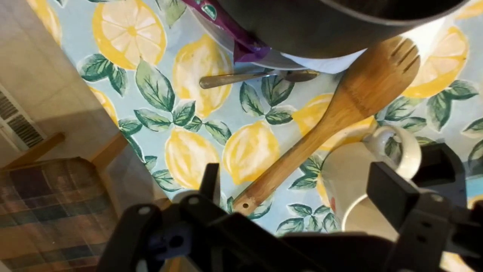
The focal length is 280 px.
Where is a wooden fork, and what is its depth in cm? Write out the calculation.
Location: (320, 129)
Opposite edges: (234, 202), (415, 44)
Size in pixels = sqrt((415 - 234)**2 + (202 - 44)**2) = 240 px
Physical size ~ 26.7 cm
Distance = focal length * physical size / size in pixels = 280 * 26.7 / 240 = 31.1 cm
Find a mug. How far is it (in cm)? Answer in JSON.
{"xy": [345, 172], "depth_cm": 27.8}
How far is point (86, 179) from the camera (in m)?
0.74
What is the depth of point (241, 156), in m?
0.34
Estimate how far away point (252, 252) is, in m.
0.08
